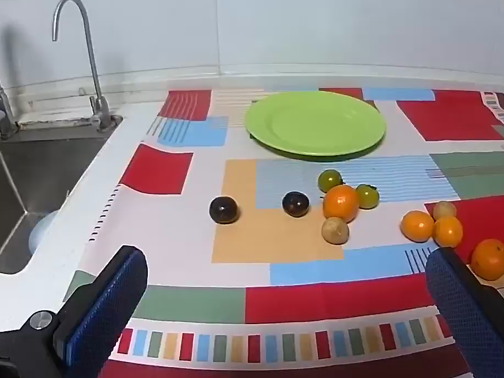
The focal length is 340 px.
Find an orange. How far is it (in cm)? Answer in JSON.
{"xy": [489, 259], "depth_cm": 26.4}
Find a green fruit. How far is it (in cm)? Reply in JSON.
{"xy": [331, 177], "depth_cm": 38.7}
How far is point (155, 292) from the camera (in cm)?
26.8
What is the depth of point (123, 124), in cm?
55.3
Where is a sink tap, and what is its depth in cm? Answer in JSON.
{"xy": [99, 103], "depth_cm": 54.3}
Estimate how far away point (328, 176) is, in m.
0.388
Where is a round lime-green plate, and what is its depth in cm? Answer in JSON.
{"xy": [294, 123], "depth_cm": 53.9}
